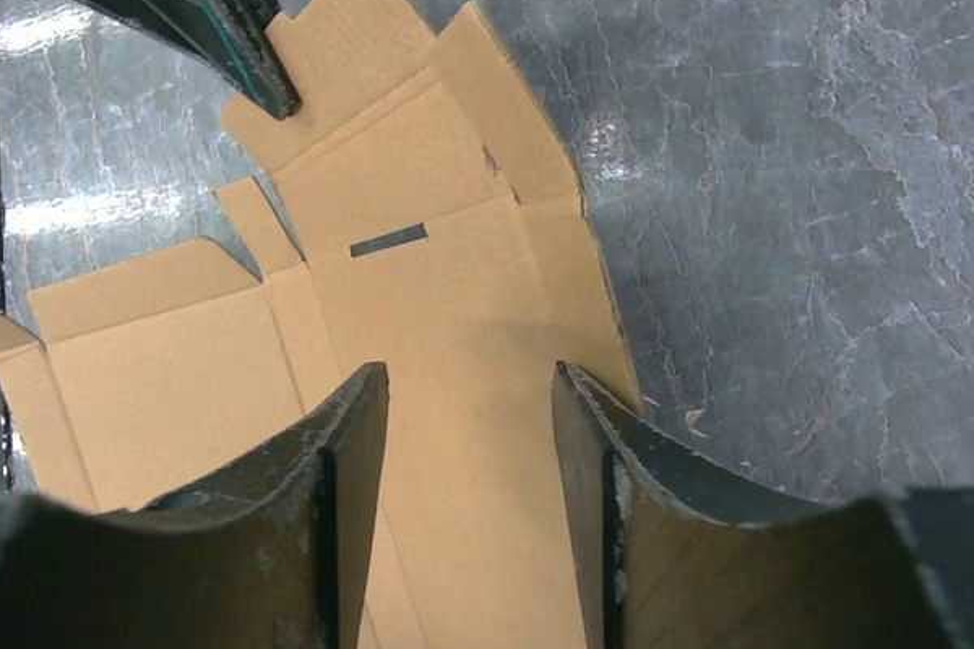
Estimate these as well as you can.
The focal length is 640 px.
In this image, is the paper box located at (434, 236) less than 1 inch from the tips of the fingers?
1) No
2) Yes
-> 1
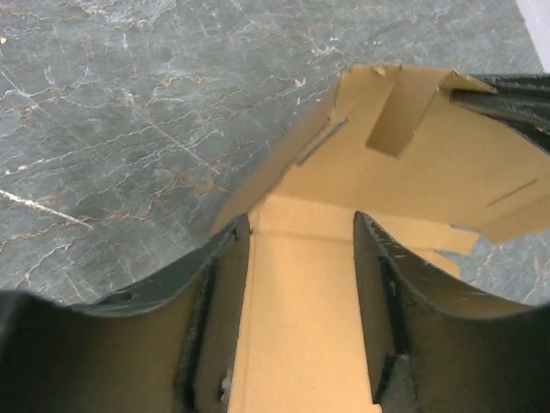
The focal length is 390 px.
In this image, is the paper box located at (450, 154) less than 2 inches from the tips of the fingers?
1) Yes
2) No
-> 2
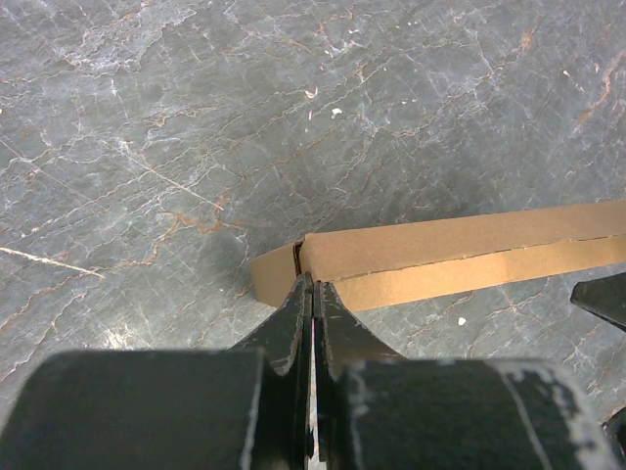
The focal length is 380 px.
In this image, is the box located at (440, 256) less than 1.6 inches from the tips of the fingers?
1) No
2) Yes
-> 1
